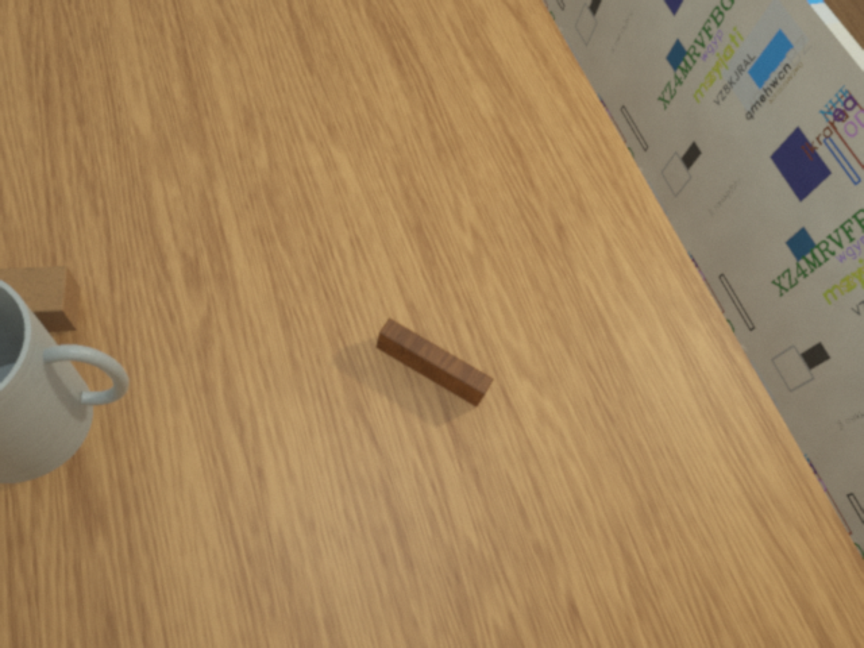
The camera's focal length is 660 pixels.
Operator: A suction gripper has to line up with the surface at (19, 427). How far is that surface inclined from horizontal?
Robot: 90 degrees.
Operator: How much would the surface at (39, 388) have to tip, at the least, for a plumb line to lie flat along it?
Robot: 0 degrees.
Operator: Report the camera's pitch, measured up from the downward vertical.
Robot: 29 degrees.
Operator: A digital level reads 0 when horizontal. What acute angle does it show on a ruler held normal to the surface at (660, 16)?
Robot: 0 degrees.
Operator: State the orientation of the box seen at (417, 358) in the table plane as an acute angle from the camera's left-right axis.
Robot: 29 degrees.
